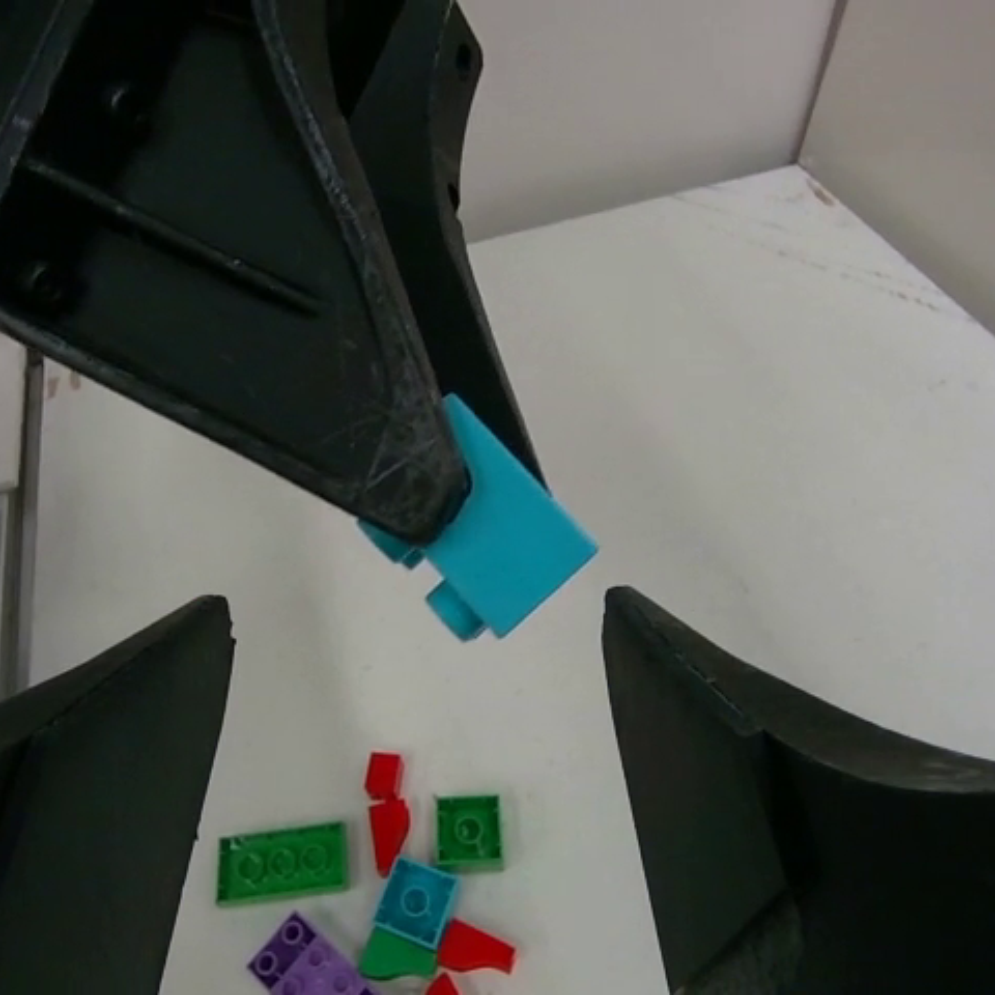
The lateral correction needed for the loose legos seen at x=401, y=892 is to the left.
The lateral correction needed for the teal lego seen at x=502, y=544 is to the right.
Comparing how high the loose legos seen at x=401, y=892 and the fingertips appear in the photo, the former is lower.
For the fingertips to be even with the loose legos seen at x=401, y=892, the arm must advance 2.4 cm.
